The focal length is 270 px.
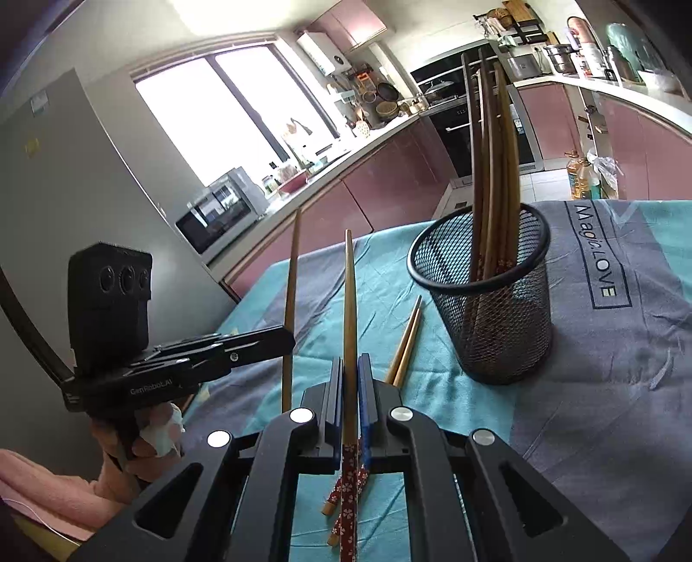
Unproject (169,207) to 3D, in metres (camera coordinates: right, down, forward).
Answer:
(-0.864, -0.444, 1.018)

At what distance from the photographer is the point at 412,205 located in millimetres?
1549

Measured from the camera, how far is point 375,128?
203.6 centimetres

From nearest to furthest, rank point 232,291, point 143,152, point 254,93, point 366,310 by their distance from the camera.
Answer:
1. point 366,310
2. point 232,291
3. point 143,152
4. point 254,93

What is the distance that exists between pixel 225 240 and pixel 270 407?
32.26 inches

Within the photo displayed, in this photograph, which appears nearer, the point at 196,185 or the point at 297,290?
the point at 297,290

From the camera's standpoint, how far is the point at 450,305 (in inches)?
5.10

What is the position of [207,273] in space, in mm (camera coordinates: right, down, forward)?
(-370, -70, 628)

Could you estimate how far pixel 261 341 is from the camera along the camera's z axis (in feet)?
0.480

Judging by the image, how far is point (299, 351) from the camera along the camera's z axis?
30.9cm

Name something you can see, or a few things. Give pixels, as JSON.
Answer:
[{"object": "mesh cup", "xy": [493, 311]}]

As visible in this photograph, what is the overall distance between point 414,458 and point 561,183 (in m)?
2.111

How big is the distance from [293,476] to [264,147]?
1908mm

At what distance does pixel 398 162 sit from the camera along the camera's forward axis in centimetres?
149.0

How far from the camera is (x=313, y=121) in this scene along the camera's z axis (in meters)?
1.845

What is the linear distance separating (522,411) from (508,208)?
4.84 inches

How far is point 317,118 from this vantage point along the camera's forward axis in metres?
1.883

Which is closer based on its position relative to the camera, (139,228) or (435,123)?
(139,228)
